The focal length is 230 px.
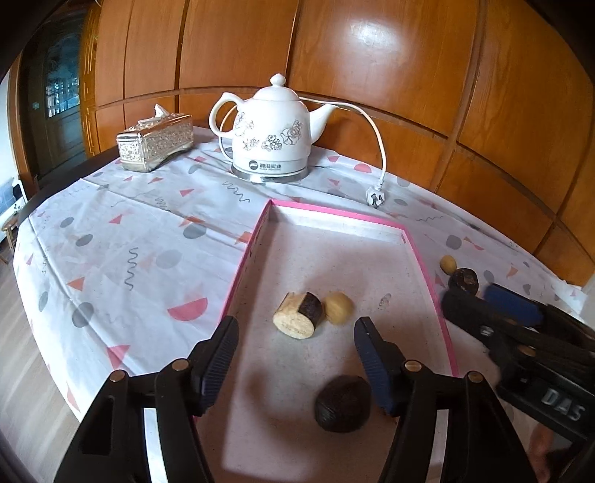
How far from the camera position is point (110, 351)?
0.439 feet

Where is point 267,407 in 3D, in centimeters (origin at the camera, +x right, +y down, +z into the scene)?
(-1.9, 10.4, 13.4)

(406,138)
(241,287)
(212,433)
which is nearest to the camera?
(212,433)

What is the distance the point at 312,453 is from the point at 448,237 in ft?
1.204

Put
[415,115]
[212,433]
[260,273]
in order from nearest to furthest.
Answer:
[212,433] → [260,273] → [415,115]

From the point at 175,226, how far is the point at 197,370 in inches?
9.68

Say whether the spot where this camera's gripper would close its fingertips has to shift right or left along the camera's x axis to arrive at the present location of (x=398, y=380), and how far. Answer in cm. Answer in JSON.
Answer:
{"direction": "right", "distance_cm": 3.6}

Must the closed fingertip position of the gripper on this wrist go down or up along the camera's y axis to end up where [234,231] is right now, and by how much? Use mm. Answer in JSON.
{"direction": "up", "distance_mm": 68}

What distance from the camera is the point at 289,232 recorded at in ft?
0.920

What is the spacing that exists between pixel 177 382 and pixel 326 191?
0.367 meters

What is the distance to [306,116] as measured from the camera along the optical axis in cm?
34.0

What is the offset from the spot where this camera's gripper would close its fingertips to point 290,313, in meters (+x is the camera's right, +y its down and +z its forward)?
(-0.003, 0.005, 0.033)

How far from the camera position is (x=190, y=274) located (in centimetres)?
21.5

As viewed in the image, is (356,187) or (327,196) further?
(356,187)

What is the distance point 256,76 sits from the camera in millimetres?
419

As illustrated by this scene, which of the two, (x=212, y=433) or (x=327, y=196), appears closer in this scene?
(x=212, y=433)

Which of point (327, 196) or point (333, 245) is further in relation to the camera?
point (327, 196)

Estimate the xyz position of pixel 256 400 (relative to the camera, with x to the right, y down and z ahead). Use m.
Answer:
(-0.027, 0.100, 0.137)

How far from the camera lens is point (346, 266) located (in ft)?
0.820

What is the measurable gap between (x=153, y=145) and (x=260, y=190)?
0.918 feet

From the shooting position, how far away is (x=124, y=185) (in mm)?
345

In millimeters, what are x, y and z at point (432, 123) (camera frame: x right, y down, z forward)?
(286, -281, 348)

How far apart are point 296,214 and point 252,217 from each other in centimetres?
5.9

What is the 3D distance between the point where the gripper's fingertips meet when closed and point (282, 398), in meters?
0.067

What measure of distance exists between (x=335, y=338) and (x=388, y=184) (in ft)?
1.223

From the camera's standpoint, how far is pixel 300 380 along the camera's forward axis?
153 mm

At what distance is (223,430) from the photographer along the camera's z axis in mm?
116
